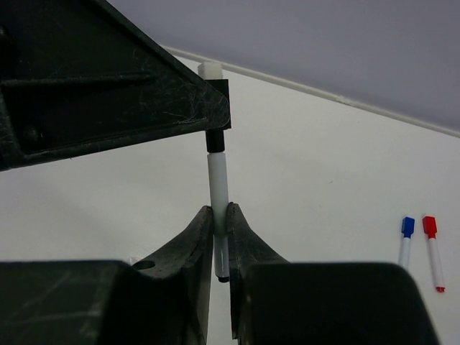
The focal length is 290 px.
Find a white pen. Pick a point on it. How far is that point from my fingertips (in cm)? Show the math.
Where the fingertips would meet: at (221, 211), depth ~ 14.9 cm
White pen: at (430, 229), depth ~ 40.4 cm
Forward = object depth - fingertip depth = 40.4 - 14.9 = 25.5 cm
Right of the fingertips ~ 29.1 cm
Down from the fingertips ~ 6.0 cm
Straight-line distance = sqrt(forward**2 + right**2 + down**2) = sqrt(25.5**2 + 29.1**2 + 6.0**2) = 39.2 cm
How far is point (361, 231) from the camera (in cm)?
42.0
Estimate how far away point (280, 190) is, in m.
0.469
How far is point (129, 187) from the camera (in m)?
0.493
